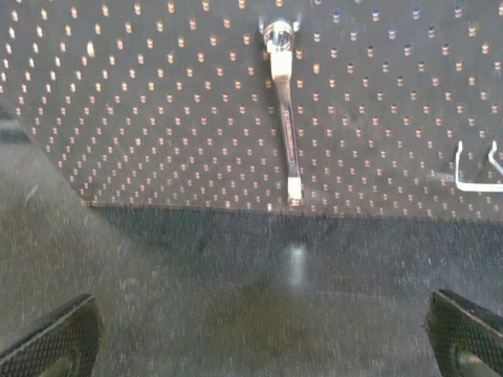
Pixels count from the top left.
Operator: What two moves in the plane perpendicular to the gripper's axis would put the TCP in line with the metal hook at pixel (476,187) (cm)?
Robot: 20.0 cm to the right, 7.2 cm down.
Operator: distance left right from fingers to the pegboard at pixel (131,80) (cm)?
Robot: 12.3 cm to the left.
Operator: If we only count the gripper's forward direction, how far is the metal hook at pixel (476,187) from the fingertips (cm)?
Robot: 23.9 cm.
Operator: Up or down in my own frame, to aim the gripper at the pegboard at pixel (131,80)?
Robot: Up.
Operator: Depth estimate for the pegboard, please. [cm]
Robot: 29.4 cm.
